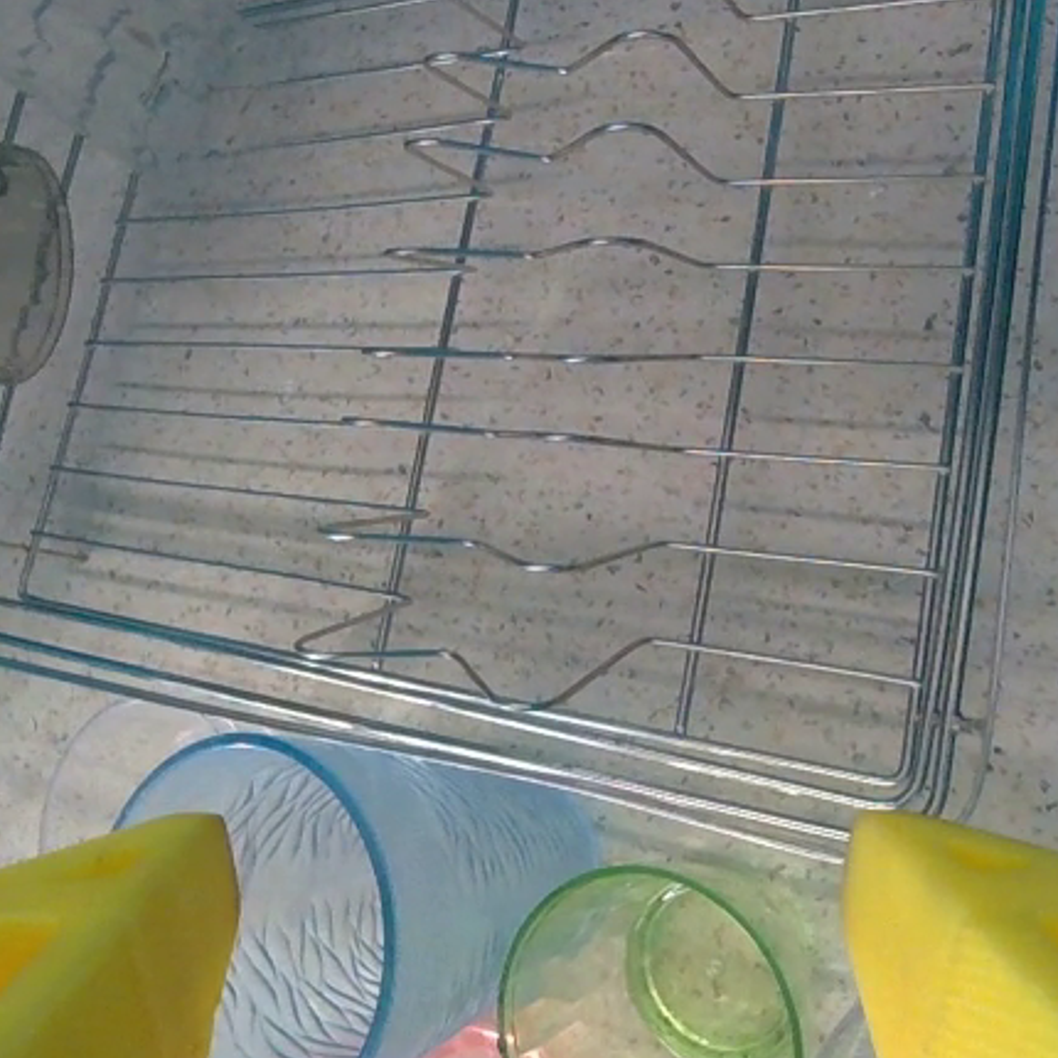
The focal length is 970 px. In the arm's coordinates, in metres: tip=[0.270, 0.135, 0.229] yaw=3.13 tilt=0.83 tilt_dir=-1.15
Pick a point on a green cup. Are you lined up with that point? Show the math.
Green cup: pixel (648, 973)
Going straight down, the gripper lands at: (817, 807)
Gap right in the picture ≈ -0.061 m
Gap up in the picture ≈ -0.051 m
Picture right, in the arm's axes = (cos(yaw), sin(yaw)) = (cos(3.13), sin(3.13)) = (-1.000, 0.012)
Picture up, in the arm's axes = (-sin(yaw), cos(yaw)) = (-0.012, -1.000)
Move = gap right × picture right + gap up × picture up = -0.061 × (-1.000, 0.012) + (-0.051) × (-0.012, -1.000) = (0.062, 0.050) m
Goal = tip + move = (0.270, 0.135) + (0.062, 0.050) = (0.332, 0.185) m
Length of the move = √(0.062² + 0.050²) = 0.080 m
Lined up (within 0.02 m)? 0.080 ≥ 0.02, so no
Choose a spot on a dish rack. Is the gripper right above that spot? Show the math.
Dish rack: pixel (532, 414)
Going straight down, the gripper lands at: (817, 807)
Gap right in the picture ≈ -0.098 m
Gap up in the picture ≈ 0.138 m
Picture right, in the arm's axes = (cos(yaw), sin(yaw)) = (cos(3.13), sin(3.13)) = (-1.000, 0.012)
Picture up, in the arm's axes = (-sin(yaw), cos(yaw)) = (-0.012, -1.000)
Move = gap right × picture right + gap up × picture up = -0.098 × (-1.000, 0.012) + 0.138 × (-0.012, -1.000) = (0.096, -0.139) m
Goal = tip + move = (0.270, 0.135) + (0.096, -0.139) = (0.366, -0.004) m
Length of the move = √(0.096² + (-0.139)²) = 0.169 m
Lined up (within 0.02 m)? 0.169 ≥ 0.02, so no
